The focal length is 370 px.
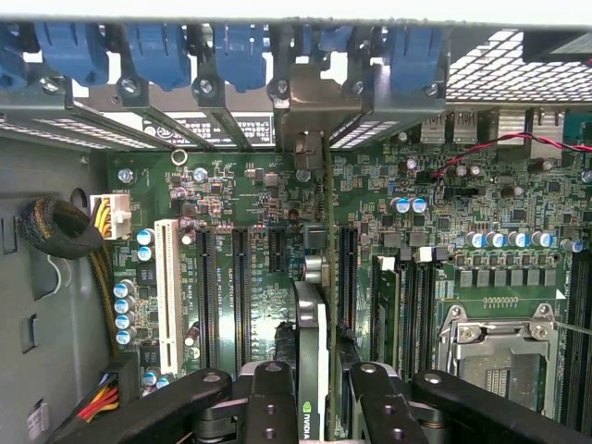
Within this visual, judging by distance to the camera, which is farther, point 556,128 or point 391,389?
point 556,128

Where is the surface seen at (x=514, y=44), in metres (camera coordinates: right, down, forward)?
(0.064, -0.053, 0.105)

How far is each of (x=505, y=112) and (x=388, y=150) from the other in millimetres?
61

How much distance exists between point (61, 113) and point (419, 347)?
21.3cm

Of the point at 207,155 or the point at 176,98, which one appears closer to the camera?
the point at 176,98

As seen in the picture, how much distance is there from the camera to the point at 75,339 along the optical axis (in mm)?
186

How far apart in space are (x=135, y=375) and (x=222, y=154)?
0.137 metres

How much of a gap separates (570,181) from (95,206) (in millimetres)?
270

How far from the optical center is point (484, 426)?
83 millimetres

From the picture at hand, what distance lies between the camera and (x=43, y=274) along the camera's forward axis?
0.527 ft

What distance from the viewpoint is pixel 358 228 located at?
211 millimetres

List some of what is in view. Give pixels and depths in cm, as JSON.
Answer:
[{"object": "green motherboard", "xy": [240, 204], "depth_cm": 21.1}, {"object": "yellow-wired connector", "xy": [110, 214], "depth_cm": 18.5}, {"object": "gpu", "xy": [312, 342], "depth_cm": 12.8}, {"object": "blue bracket clips", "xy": [158, 51], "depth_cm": 8.4}]

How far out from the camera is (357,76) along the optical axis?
0.325 feet

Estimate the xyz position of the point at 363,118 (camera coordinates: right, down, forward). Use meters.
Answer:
(0.021, -0.033, 0.112)

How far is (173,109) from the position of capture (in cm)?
10.8

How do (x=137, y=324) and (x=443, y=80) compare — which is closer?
(x=443, y=80)

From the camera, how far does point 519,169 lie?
215 mm

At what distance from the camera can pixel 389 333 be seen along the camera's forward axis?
205 mm
